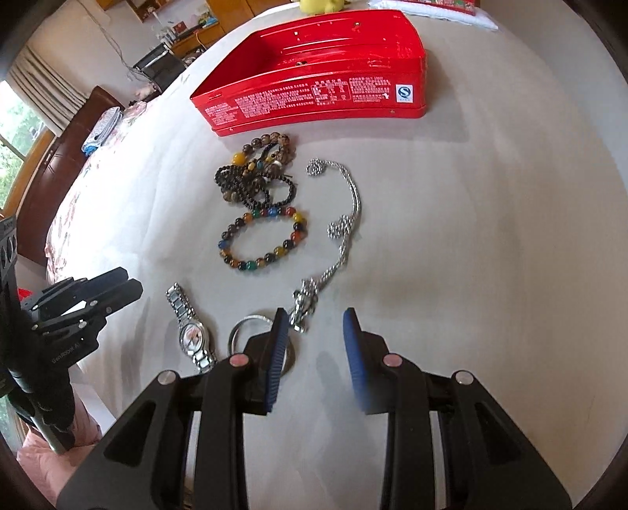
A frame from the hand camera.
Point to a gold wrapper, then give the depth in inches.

can't see any gold wrapper

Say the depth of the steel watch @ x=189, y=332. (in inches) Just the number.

6.7

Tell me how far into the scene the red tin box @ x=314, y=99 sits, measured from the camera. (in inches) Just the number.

7.6

